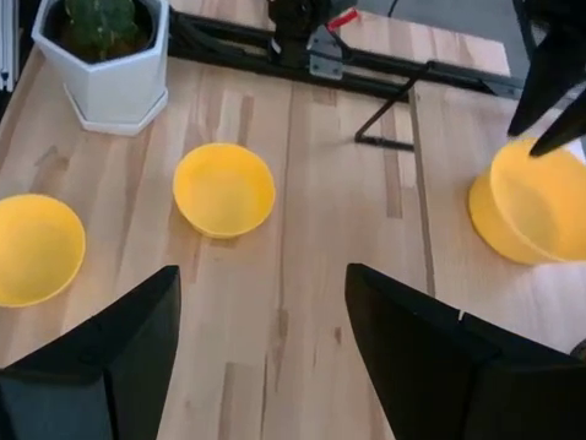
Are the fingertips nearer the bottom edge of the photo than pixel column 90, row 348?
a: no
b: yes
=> a
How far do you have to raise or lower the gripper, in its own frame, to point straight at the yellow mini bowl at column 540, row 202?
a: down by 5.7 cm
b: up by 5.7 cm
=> a
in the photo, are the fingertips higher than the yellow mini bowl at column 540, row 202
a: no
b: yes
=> a
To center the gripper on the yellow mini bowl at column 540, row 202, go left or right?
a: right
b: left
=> a
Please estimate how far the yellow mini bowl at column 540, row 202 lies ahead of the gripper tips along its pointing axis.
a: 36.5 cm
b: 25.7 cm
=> b
